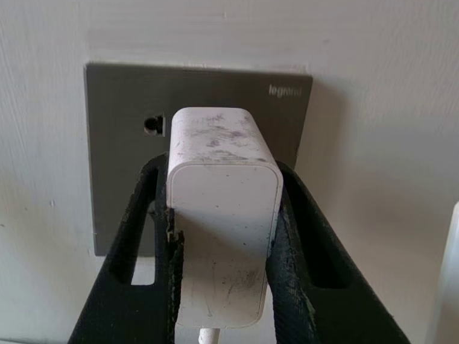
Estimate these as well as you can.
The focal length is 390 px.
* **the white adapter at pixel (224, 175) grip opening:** 0.03 m
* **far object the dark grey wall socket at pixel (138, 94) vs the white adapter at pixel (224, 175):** the dark grey wall socket
